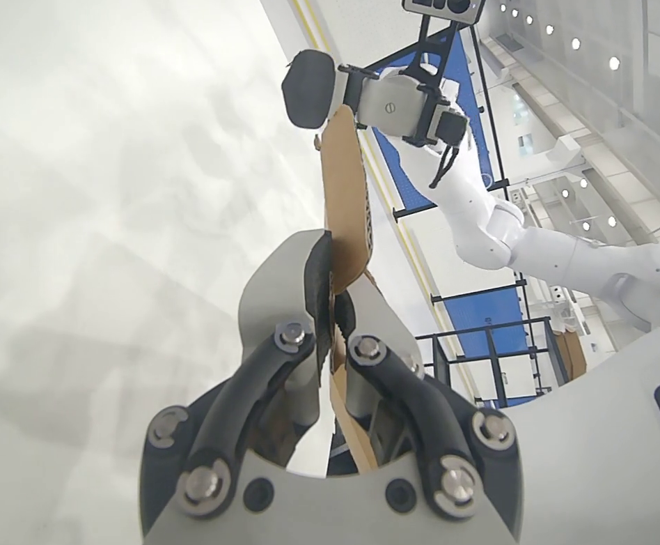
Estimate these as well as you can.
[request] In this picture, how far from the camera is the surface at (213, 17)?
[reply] Roughly 15.8 in.
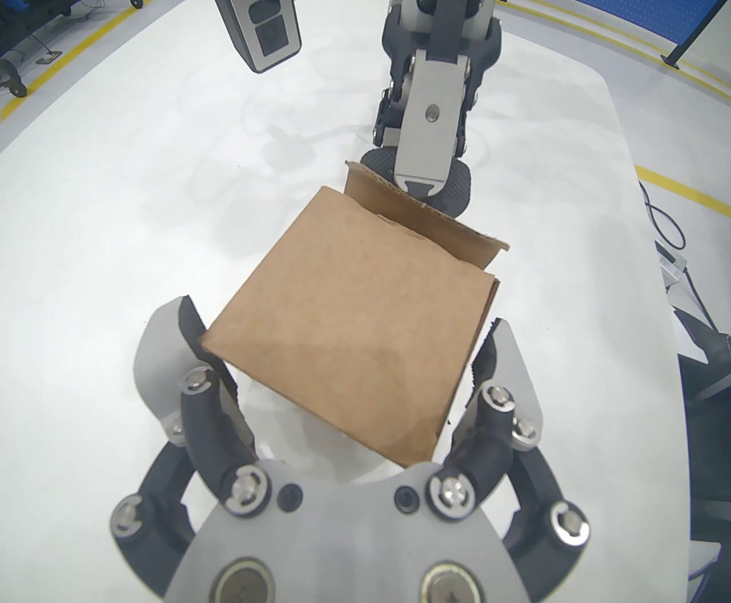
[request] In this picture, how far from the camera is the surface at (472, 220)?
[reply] Roughly 9.0 in.
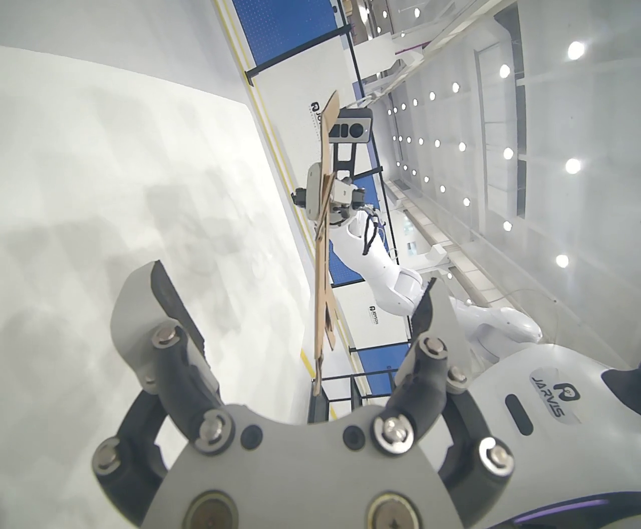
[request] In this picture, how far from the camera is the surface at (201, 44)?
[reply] Roughly 68.4 in.
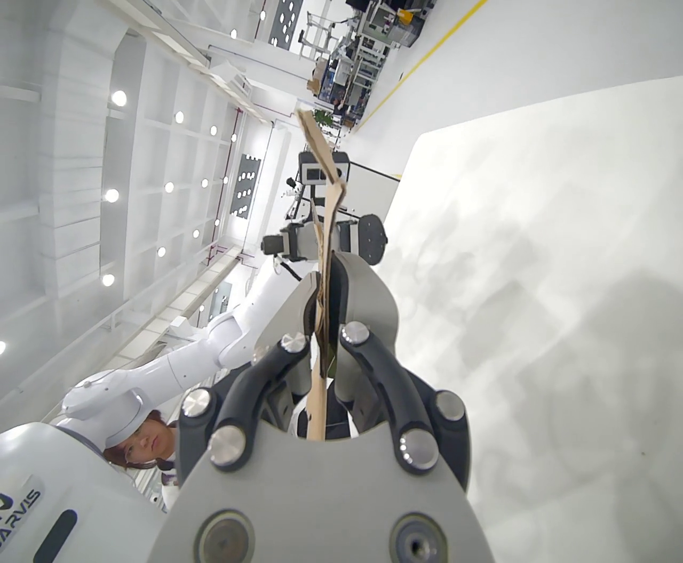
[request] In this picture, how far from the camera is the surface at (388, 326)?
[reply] Roughly 3.7 in.
